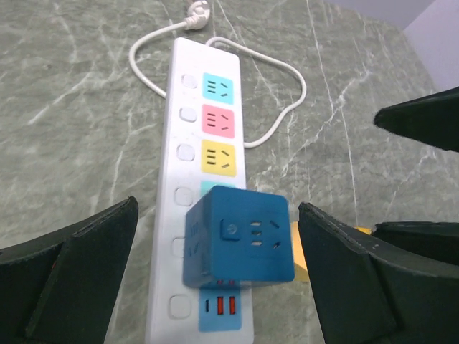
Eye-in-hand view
1. how far r the fingers from the blue cube plug @ (x=238, y=239)
Tell me briefly.
The blue cube plug @ (x=238, y=239) is 3.4 centimeters away.
2. distance left right from fingers to the white power strip @ (x=203, y=134)? Tell me briefly.
1.9 centimeters to the left.
3. What's the along-axis gap between the gripper tips and the white power strip @ (x=203, y=134)? Tell me briefly.
About 11.6 centimeters.
